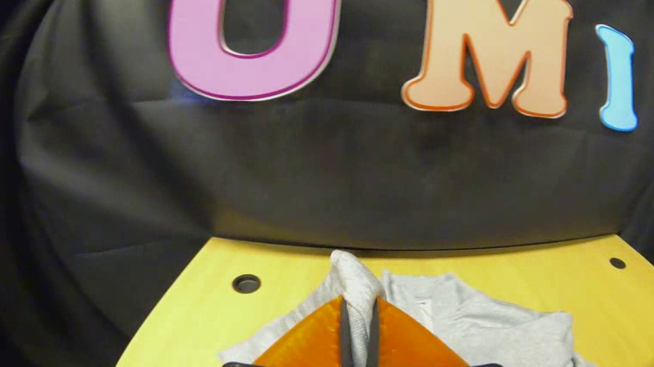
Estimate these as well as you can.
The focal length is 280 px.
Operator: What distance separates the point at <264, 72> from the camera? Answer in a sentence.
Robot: The estimated depth of the point at <264, 72> from the camera is 0.353 m.
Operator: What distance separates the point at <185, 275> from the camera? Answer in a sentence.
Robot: The estimated depth of the point at <185, 275> from the camera is 0.434 m.
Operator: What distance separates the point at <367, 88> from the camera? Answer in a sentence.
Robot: The estimated depth of the point at <367, 88> from the camera is 0.361 m.
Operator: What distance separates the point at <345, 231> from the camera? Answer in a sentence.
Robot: The estimated depth of the point at <345, 231> from the camera is 0.482 m.
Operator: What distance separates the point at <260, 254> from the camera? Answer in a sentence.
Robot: The estimated depth of the point at <260, 254> from the camera is 0.502 m.
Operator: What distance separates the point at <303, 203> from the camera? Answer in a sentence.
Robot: The estimated depth of the point at <303, 203> from the camera is 0.460 m.
